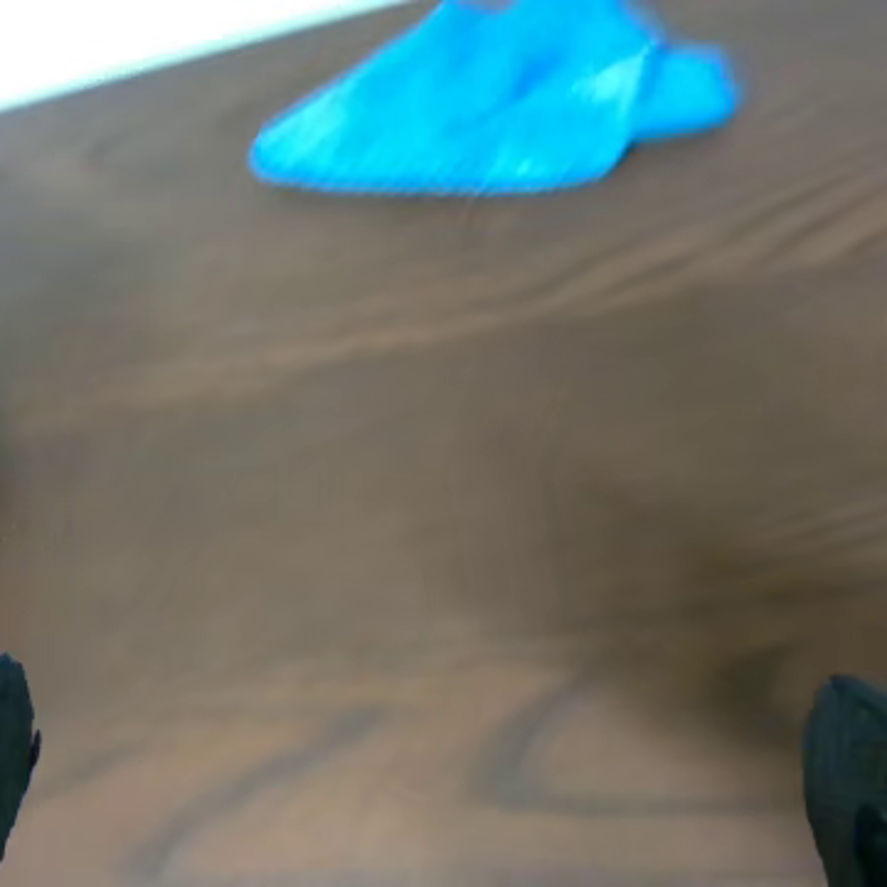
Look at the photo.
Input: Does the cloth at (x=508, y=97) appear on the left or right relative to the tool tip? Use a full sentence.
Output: To grasp the cloth at (x=508, y=97), the jaws have to slide right.
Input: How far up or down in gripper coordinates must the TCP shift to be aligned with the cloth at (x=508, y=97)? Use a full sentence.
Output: The gripper's vertical error to the cloth at (x=508, y=97), expressed in its own frame, is 60 mm up.
